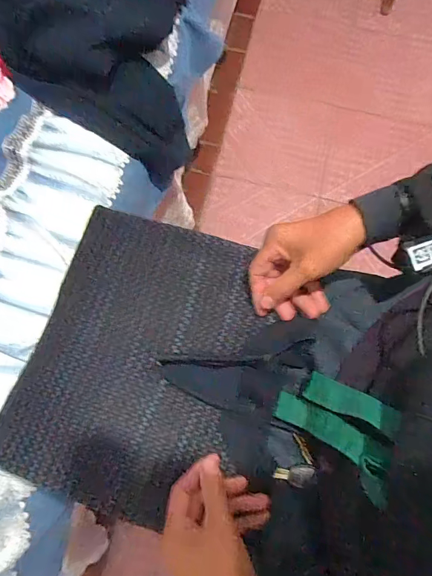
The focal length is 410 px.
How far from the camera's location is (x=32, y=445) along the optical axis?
1.365 feet

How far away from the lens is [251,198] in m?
1.13

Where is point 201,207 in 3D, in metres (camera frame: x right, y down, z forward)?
(-0.040, -0.221, 1.112)

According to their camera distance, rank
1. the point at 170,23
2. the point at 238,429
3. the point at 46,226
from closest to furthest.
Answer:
the point at 238,429
the point at 46,226
the point at 170,23

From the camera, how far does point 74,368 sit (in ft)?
1.43

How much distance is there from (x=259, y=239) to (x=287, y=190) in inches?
6.56

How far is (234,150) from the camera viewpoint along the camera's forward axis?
3.813ft

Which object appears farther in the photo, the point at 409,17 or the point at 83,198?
the point at 409,17

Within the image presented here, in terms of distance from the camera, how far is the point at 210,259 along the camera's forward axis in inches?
18.59

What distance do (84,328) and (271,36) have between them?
3.999 ft

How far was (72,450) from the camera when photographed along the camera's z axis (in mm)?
411

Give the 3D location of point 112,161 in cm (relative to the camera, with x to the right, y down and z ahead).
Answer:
(-16.1, -19.5, 62.5)

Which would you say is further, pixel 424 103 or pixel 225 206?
pixel 424 103

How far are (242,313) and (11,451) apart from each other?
28.5cm

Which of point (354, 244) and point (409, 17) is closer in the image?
point (354, 244)

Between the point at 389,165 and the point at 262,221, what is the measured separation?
41.4cm

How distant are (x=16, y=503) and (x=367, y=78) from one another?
1.39m

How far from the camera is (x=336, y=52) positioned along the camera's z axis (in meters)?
1.27

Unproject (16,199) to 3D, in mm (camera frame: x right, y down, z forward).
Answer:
(-284, -126, 574)

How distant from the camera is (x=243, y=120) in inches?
47.19

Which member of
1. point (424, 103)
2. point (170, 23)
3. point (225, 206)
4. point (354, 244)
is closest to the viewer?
point (354, 244)

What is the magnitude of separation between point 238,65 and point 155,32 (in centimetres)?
63.3

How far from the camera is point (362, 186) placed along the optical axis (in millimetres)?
1161
